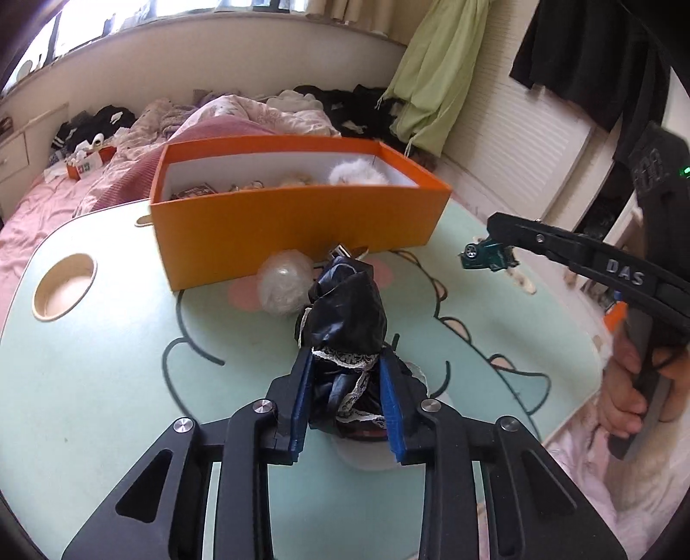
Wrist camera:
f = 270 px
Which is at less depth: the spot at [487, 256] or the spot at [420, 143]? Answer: The spot at [487, 256]
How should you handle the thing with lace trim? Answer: Grip it gently, without snagging the lace.
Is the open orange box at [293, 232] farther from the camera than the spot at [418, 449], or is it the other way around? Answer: The open orange box at [293, 232]
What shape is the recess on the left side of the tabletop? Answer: Round.
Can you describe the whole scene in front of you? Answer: A pale green table with a cartoon drawing on it holds an open orange box, and my gripper is holding a black, shiny item with pale lace in front of it. On the right, a hand holds another black gripper with a small dark green item at its tip. Behind the table are a bed with rumpled pink bedding, piles of dark clothes and a hanging green cloth.
